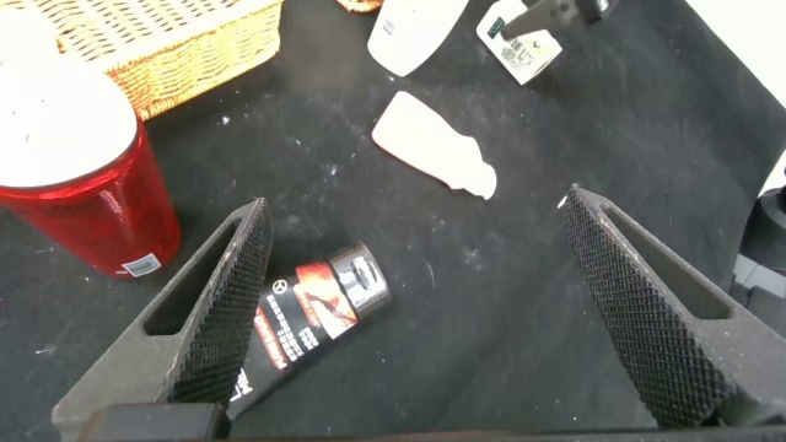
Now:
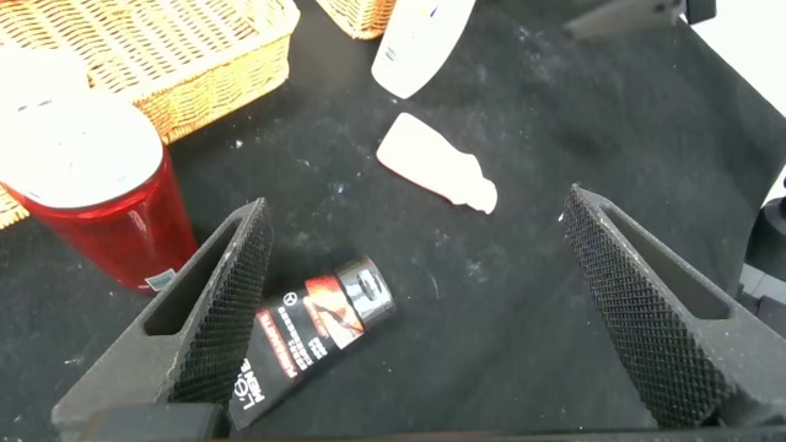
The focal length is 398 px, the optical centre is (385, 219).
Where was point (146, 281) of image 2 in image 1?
[124, 267]
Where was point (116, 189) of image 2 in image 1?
[83, 169]
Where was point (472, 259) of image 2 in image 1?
[469, 246]
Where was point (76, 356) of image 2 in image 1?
[49, 346]
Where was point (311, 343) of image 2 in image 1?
[302, 333]
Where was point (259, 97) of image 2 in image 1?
[248, 70]
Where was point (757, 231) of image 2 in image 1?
[752, 221]
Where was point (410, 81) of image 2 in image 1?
[409, 58]
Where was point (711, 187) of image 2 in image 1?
[710, 176]
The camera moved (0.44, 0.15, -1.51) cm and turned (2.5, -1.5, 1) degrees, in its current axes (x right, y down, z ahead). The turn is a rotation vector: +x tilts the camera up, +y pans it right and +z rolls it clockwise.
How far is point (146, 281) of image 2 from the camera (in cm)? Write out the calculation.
Match in image 1: (124, 267)
Lens distortion: small
With the camera's turn undone = (124, 267) rotated by (-2.5, 1.5, -1) degrees = (138, 288)
Parallax in x = 138 − 146 = -8 px, too small to triangulate
Depth ≈ 24.2 cm
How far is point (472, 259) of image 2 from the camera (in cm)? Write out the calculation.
Match in image 1: (469, 246)
Lens distortion: small
With the camera's turn undone = (469, 246) rotated by (-2.5, 1.5, -1) degrees = (481, 262)
Parallax in x = 481 − 472 = 9 px, too small to triangulate
Depth ≈ 35.4 cm
